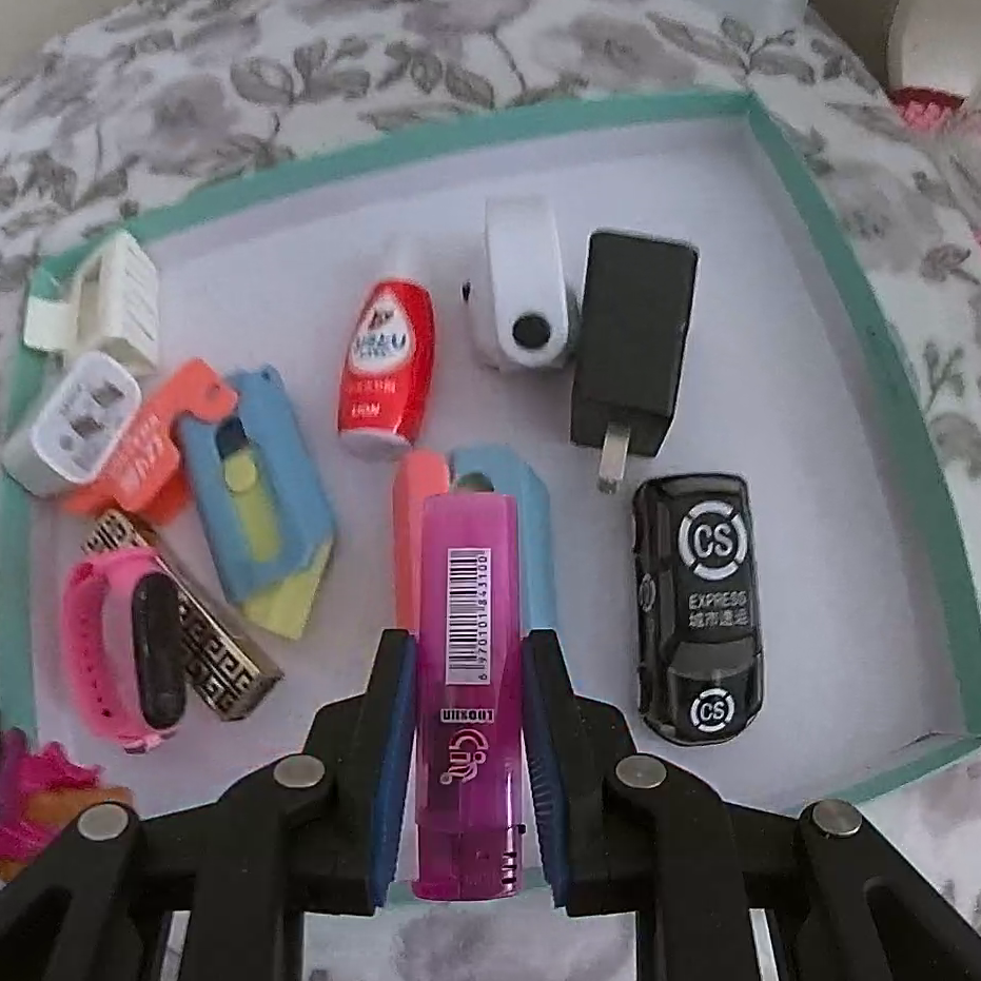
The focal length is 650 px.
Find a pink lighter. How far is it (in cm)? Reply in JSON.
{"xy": [469, 826], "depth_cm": 10.6}
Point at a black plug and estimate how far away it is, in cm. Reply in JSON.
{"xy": [639, 285], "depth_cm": 16.0}
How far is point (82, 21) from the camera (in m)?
0.346
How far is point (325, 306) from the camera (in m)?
0.220
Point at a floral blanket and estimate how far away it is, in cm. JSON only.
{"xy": [329, 8], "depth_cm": 28.6}
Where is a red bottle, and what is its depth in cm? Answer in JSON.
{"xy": [393, 341], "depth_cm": 18.8}
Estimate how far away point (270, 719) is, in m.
0.180
